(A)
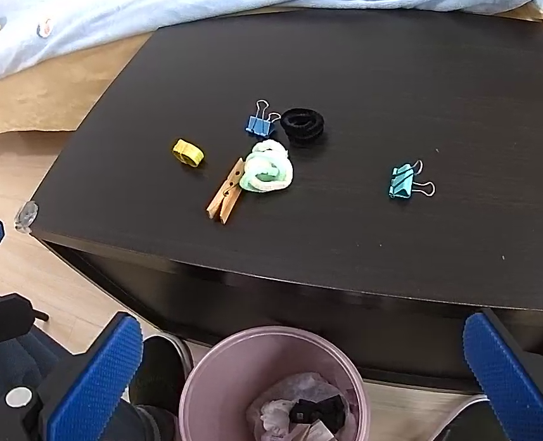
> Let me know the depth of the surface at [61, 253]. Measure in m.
0.445 meters
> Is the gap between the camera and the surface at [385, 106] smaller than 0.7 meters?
Yes
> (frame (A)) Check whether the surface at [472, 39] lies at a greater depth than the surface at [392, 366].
No
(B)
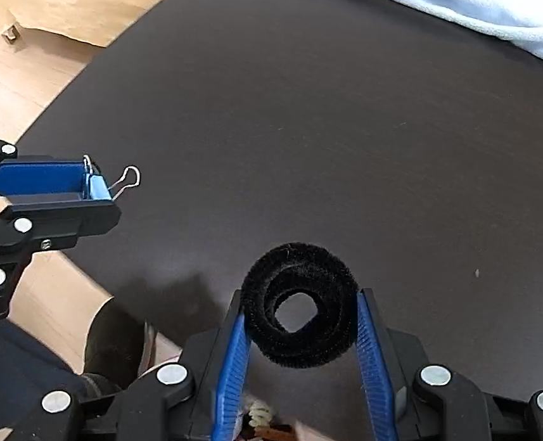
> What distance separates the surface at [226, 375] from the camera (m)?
0.084 meters
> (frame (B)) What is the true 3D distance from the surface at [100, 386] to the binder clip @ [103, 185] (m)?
0.441 meters
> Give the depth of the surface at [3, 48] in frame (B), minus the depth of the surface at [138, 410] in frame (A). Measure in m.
0.746 meters
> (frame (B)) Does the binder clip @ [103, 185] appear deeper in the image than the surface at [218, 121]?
No
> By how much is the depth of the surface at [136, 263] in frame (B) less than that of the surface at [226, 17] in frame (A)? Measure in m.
0.268 meters
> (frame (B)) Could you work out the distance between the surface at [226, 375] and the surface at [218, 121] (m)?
0.258 meters
